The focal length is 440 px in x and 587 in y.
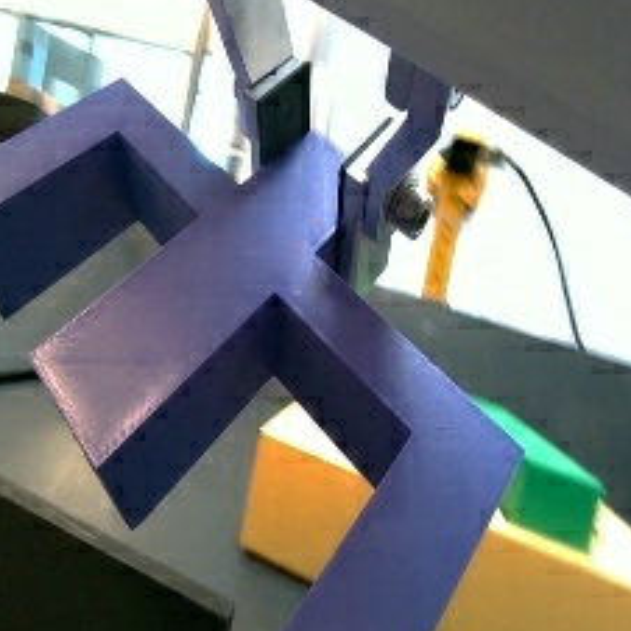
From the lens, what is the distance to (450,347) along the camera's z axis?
525mm

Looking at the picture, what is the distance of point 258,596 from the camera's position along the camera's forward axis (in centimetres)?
21.1

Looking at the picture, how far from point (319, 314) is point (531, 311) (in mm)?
688

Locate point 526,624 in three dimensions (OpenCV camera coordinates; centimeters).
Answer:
(10.2, 11.2, 21.2)

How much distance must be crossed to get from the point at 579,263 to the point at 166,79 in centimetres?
126.7

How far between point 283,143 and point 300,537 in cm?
15.9

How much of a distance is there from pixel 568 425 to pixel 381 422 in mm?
476

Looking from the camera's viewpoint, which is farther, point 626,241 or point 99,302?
point 626,241

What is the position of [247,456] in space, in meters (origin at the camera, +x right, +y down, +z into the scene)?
(-0.059, 0.092, 0.374)

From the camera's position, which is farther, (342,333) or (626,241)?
(626,241)

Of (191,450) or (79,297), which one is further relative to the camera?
(79,297)

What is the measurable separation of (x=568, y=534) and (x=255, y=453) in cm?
24.2

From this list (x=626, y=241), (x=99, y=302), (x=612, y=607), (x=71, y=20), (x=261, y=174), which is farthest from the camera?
(x=71, y=20)

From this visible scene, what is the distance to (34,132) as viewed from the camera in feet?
0.447

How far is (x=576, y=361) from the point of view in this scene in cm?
50.0

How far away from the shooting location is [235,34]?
0.399ft

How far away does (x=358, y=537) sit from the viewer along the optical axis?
0.088 meters

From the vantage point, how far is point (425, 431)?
0.100 m

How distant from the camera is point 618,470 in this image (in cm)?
47.8

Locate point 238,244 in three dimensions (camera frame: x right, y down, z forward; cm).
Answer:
(-2.1, -1.5, 12.0)

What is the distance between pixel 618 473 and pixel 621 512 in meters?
0.030

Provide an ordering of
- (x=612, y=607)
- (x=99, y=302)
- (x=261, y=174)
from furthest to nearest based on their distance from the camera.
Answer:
1. (x=612, y=607)
2. (x=261, y=174)
3. (x=99, y=302)

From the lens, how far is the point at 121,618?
0.113 meters
